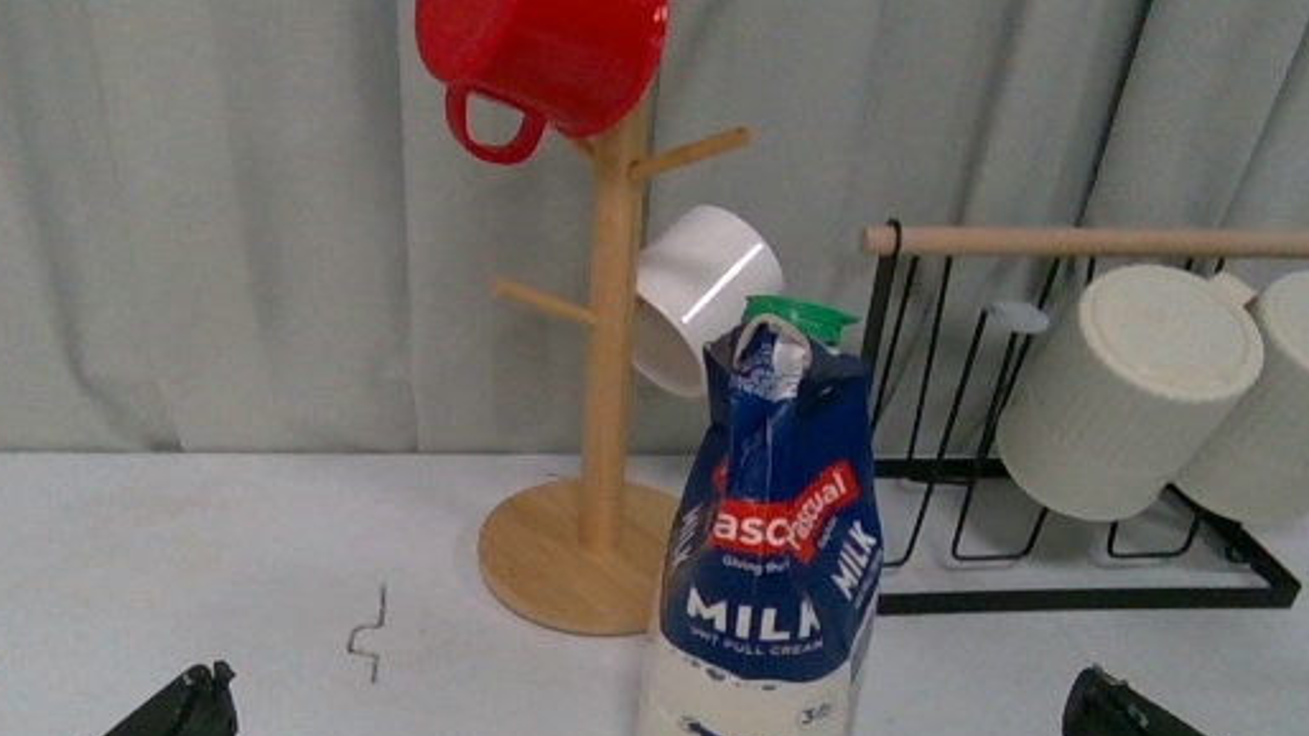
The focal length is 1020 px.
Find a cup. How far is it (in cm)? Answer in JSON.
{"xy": [541, 14], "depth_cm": 34.8}
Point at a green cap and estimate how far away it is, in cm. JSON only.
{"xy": [818, 319], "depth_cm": 30.1}
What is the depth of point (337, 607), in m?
0.505
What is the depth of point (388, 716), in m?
0.445
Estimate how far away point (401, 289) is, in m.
0.553
